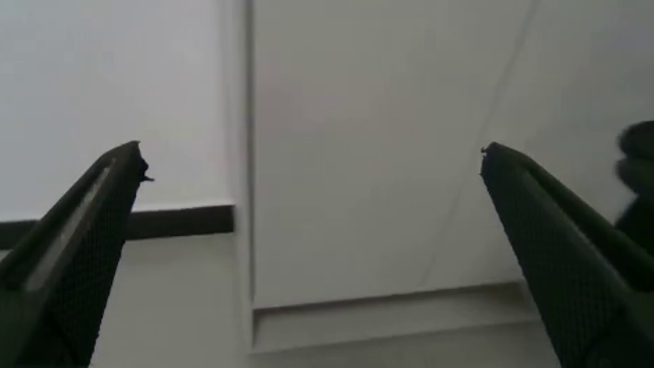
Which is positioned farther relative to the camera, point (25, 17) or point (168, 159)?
point (168, 159)

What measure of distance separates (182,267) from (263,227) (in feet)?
1.084

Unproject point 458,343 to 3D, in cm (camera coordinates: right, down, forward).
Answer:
(19.3, 23.7, 70.7)

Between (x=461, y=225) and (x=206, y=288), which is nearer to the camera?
(x=461, y=225)

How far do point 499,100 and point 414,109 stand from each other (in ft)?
0.257

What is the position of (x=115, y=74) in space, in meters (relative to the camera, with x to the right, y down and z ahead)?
(-0.272, -0.141, 0.558)

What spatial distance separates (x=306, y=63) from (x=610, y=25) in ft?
0.830

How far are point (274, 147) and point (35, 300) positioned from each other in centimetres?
32.1

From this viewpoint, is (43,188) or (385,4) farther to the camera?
(43,188)

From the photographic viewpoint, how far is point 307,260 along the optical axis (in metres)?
0.508

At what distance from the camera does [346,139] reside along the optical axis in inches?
15.88

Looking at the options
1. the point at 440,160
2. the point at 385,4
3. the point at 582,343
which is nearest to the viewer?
the point at 582,343

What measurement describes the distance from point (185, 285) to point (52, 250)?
0.658m

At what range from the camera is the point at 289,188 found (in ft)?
1.398

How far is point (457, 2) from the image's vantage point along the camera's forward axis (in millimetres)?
343

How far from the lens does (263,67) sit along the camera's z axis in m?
0.335

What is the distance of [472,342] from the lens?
2.336 ft

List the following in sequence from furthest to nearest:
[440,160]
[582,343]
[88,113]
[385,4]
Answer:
[88,113], [440,160], [385,4], [582,343]

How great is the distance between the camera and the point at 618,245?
9.5 cm

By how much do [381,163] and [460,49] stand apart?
0.394 ft

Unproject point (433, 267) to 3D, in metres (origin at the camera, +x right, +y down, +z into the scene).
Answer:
(0.128, 0.102, 0.579)

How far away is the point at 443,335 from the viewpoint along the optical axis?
0.712 metres

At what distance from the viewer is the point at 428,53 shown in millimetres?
365
